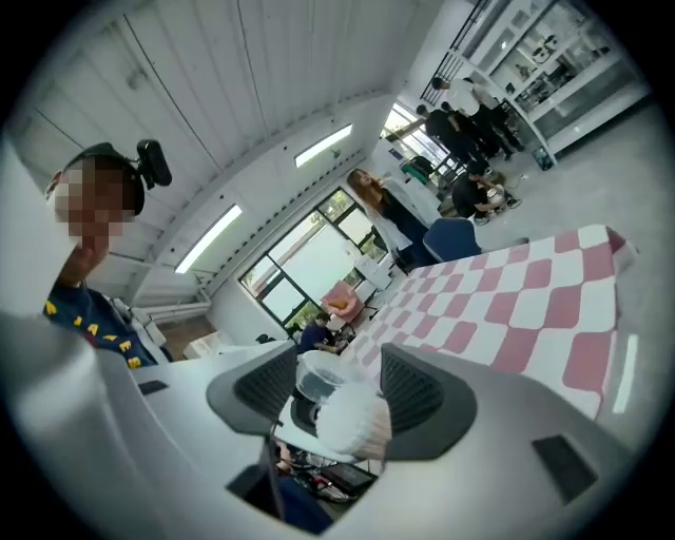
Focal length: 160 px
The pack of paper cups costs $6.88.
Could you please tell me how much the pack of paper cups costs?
$6.88
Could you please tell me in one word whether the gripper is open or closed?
Open
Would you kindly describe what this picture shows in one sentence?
A fisheye view from a gripper shows a bright room with a pink and white checkered surface, large windows, shelves and several people, including one close by on the left wearing a head-mounted device.
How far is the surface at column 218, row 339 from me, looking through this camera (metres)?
2.75 m
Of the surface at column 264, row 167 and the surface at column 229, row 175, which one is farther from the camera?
the surface at column 264, row 167
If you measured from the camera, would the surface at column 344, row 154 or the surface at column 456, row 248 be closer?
the surface at column 456, row 248
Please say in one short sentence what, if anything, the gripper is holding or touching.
It seems to have a white ridged object and a clear, round plastic-looking item between its jaws.
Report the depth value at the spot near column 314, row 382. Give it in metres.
0.15 m
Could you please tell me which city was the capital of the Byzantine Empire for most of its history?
Constantinople
